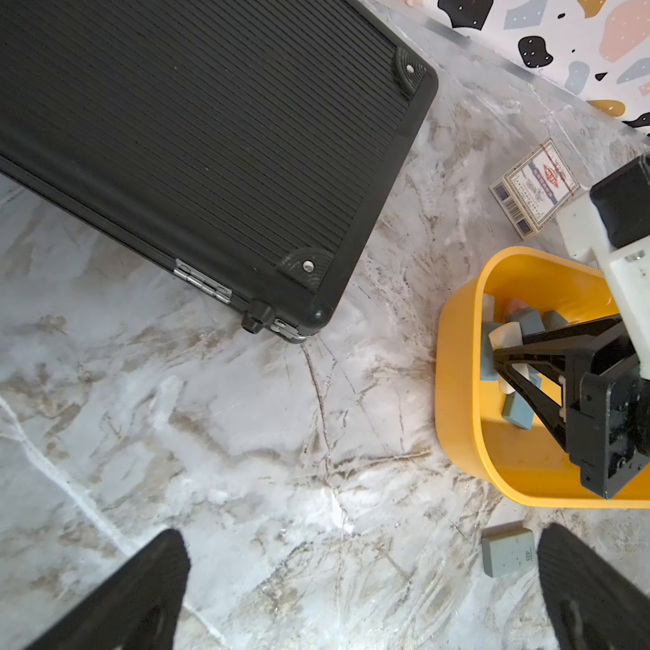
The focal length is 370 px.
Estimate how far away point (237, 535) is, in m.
0.220
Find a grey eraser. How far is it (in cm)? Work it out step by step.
Pixel: (508, 556)
Opposite edges: (503, 531), (513, 571)
Size in pixels = √((513 - 503)² + (571 - 531)²) = 41 px
Real size ≈ 3.0 cm
Depth = focal length × real size / size in pixels = 370 × 3.0 / 41 = 27.1 cm
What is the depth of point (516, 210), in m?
0.337
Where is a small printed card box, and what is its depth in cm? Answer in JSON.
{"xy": [535, 189], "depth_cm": 34.3}
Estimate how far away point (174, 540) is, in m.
0.091
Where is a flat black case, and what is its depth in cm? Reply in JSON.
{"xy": [142, 129], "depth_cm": 18.0}
